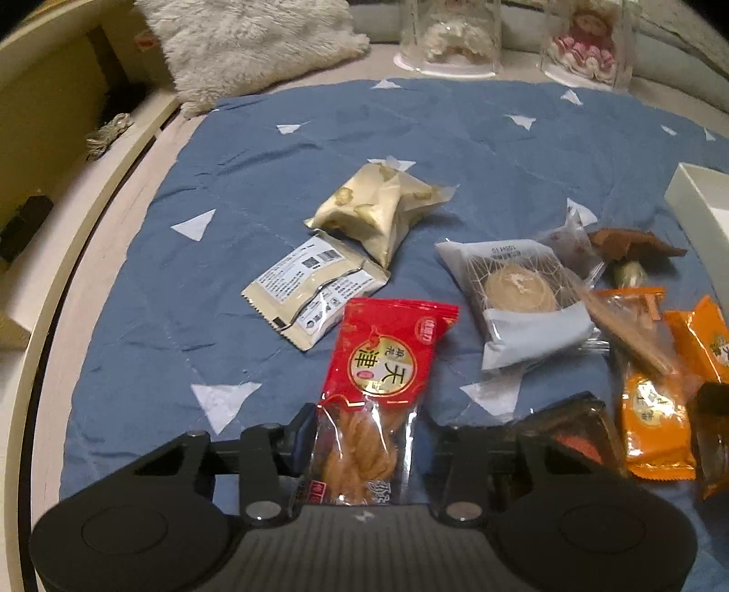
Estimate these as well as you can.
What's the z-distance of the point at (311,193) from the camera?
258 millimeters
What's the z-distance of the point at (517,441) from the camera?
90 millimeters
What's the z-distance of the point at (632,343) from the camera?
156 millimeters
